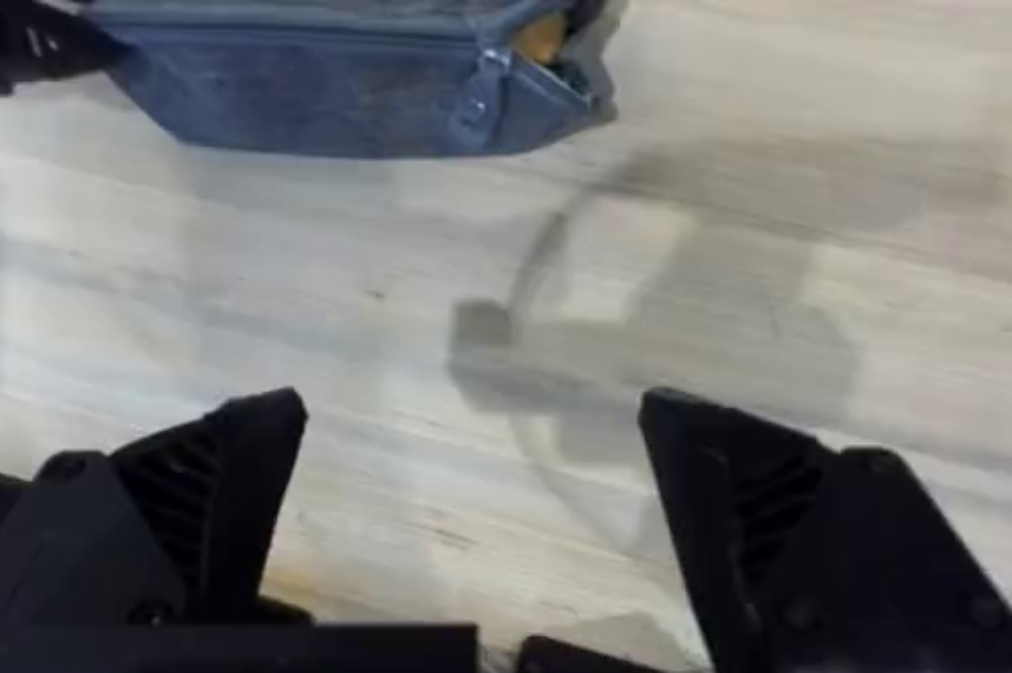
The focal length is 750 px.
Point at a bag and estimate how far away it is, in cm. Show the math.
Pixel: (319, 78)
Opposite edges: (113, 78), (584, 78)
Span in the image = 584 − 113 = 471 px
Real span ≈ 21.2 cm
Distance from the camera = focal length × real span ÷ span in the image = 750 × 21.2 ÷ 471 = 33.8 cm
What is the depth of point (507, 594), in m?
0.421
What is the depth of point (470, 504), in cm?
41.4
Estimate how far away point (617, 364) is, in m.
0.382
